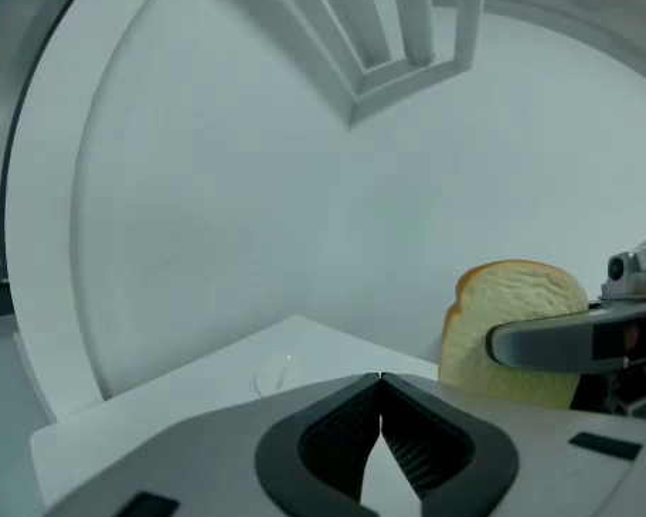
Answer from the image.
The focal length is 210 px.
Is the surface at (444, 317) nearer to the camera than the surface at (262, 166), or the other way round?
Comparing the surface at (262, 166) and the surface at (444, 317), the smaller distance from the camera belongs to the surface at (262, 166).
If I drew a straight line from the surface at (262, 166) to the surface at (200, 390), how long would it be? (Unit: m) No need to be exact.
Taking depth into account, the surface at (262, 166) and the surface at (200, 390) are 0.57 metres apart.
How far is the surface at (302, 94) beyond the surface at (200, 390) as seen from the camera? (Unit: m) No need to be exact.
The depth offset of the surface at (302, 94) relative to the surface at (200, 390) is 0.24 metres.
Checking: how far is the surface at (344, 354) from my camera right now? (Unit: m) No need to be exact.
The distance between the lens and the surface at (344, 354) is 0.59 metres.
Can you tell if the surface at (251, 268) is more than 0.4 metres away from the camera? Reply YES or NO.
YES.
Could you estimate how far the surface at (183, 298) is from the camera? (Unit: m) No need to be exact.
The z-distance from the camera to the surface at (183, 298) is 0.48 metres.
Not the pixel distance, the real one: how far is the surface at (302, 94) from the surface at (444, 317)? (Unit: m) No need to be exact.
The distance of the surface at (302, 94) from the surface at (444, 317) is about 1.02 metres.
